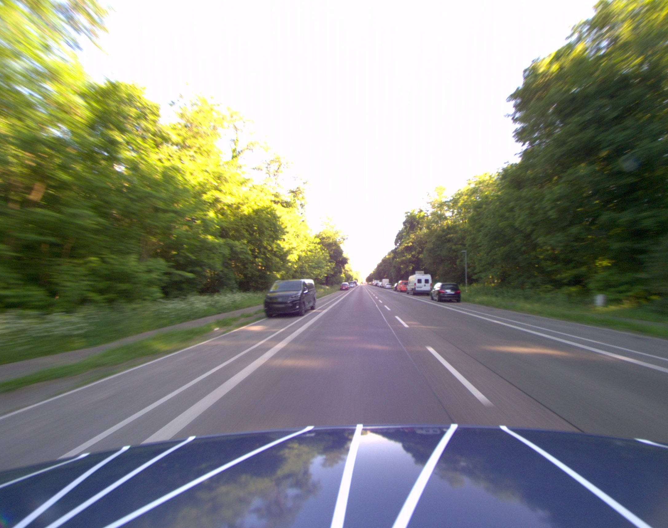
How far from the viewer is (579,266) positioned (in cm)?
1907

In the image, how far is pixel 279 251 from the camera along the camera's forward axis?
88.2 feet

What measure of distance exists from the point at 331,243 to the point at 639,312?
68.8 metres

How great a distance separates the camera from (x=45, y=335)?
8.52 meters

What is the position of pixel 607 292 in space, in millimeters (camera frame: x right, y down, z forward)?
(14841, 1503, 13671)

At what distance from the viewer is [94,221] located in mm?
9968

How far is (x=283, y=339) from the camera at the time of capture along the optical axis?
868 centimetres

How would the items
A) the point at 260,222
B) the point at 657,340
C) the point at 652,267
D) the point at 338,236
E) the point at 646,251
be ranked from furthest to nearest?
1. the point at 338,236
2. the point at 260,222
3. the point at 646,251
4. the point at 652,267
5. the point at 657,340

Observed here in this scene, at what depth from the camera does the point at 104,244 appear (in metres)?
12.4

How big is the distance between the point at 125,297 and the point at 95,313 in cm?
182

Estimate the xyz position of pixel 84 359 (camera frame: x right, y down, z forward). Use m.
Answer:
(-5.94, 2.33, 7.16)

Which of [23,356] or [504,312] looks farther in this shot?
[504,312]

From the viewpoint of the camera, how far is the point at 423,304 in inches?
762

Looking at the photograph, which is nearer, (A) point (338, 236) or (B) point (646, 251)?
(B) point (646, 251)

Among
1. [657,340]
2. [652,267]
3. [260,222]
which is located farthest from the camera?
[260,222]

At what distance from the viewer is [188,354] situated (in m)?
7.68

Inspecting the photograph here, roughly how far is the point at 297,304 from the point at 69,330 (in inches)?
301

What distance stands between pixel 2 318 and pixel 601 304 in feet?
78.2

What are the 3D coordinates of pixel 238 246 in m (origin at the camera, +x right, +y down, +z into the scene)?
(-7.61, -1.35, 23.77)

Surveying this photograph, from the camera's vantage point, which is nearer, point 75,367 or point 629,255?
point 75,367

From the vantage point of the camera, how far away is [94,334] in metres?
9.78

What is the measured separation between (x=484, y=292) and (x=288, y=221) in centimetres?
2514

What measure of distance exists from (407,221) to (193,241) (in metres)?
58.8
